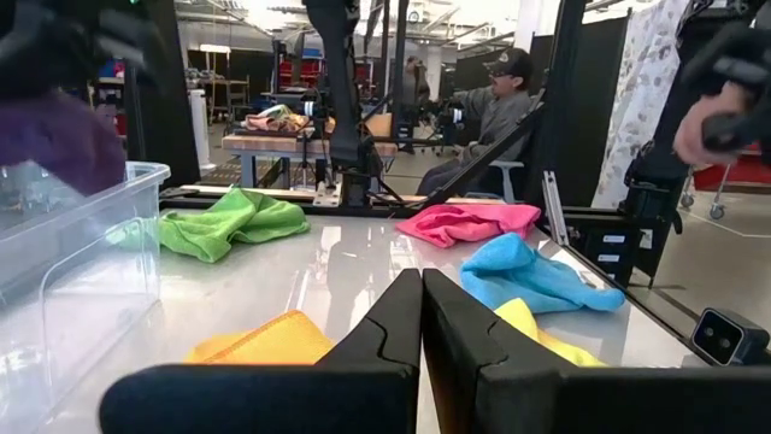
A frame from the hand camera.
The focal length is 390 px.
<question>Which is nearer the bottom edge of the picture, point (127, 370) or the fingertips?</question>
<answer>point (127, 370)</answer>
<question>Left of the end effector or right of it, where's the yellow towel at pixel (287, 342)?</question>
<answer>left</answer>
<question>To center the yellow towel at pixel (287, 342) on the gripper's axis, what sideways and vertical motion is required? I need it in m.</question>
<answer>left by 0.089 and down by 0.137</answer>
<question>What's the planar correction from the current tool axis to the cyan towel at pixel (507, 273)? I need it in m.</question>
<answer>right by 0.142 and down by 0.179</answer>
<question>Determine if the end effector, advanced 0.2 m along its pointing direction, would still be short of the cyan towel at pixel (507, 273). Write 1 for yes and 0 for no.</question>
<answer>1</answer>
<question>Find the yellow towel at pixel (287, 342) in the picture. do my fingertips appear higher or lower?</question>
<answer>higher</answer>
